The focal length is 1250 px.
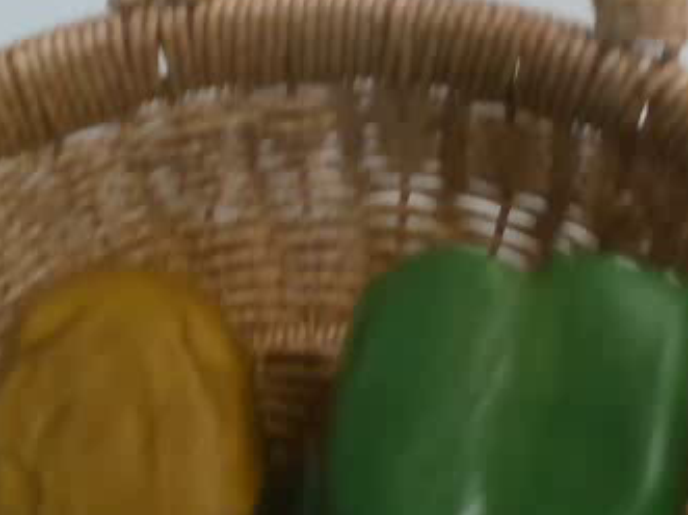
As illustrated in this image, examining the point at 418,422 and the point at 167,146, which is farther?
the point at 167,146

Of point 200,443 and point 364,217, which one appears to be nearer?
point 200,443

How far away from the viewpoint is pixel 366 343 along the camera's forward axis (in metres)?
0.232

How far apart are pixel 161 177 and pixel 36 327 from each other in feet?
0.163

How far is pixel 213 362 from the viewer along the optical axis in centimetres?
23.7

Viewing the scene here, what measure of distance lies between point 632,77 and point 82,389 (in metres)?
0.118

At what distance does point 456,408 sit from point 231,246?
0.294 ft

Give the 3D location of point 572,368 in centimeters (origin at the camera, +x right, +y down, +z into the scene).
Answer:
(4.1, 2.0, 22.3)

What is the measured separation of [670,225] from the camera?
25.1 cm

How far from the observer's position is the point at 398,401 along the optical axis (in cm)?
21.8

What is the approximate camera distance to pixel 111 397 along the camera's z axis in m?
0.230

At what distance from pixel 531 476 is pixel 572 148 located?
0.074 metres

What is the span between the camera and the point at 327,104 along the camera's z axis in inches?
10.64

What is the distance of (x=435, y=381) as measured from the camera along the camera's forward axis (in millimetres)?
219

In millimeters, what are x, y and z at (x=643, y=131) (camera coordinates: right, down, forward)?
(57, -24, 241)

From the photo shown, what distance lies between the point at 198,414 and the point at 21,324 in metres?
0.045

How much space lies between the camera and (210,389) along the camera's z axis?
9.14 inches

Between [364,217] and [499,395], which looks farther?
[364,217]

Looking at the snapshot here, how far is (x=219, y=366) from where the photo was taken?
237 mm

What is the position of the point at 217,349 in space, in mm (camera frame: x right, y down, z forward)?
(-24, 18, 240)

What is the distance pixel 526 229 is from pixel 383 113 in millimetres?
40
